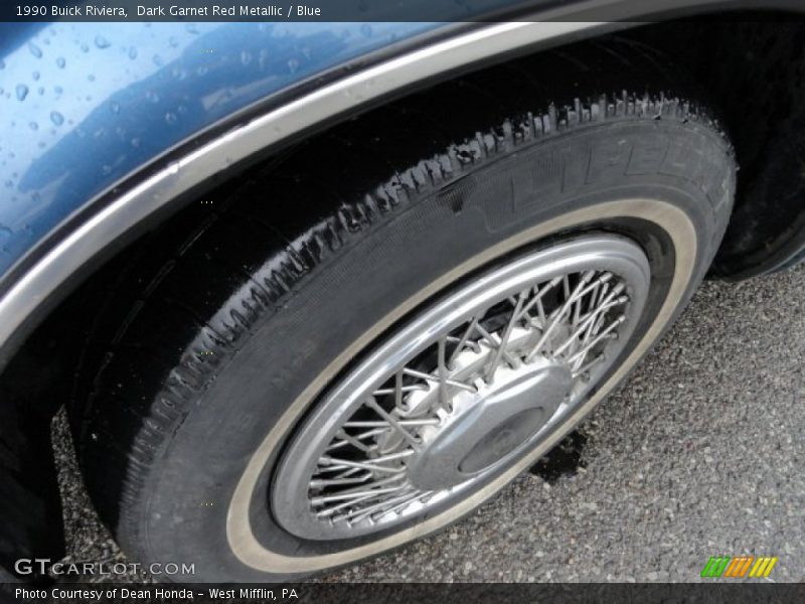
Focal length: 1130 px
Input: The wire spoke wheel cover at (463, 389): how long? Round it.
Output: 41 centimeters
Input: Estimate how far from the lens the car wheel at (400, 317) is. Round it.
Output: 92 centimeters
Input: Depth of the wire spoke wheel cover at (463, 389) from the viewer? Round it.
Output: 102 centimeters
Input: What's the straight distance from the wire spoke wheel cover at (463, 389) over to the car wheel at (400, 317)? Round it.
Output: 13 centimeters
